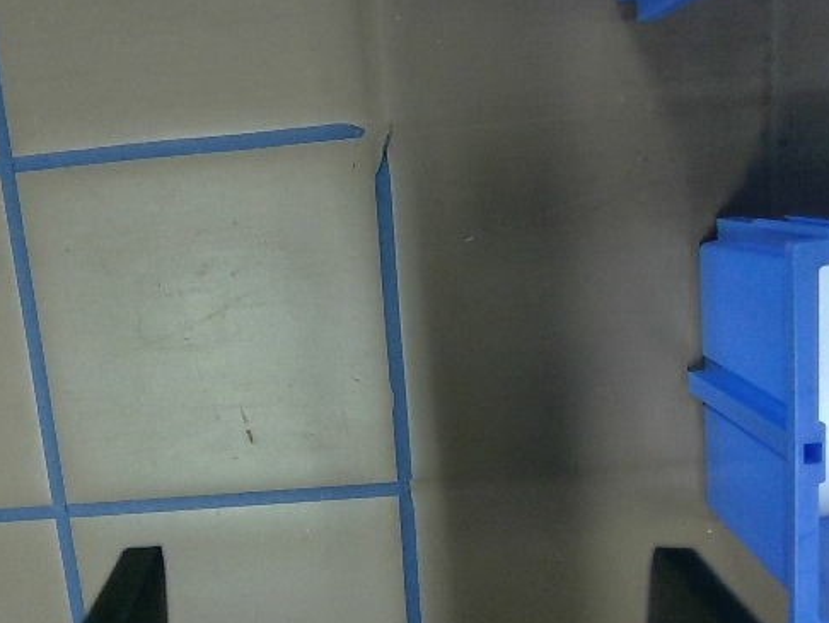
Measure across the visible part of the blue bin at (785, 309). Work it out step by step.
Real span ≈ 19.6 cm
Opposite edges: (777, 221), (777, 577)
Span in the image = 577 - 221 = 356 px
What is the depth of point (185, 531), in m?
0.549
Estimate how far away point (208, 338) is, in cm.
52.4
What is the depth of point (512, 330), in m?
0.510
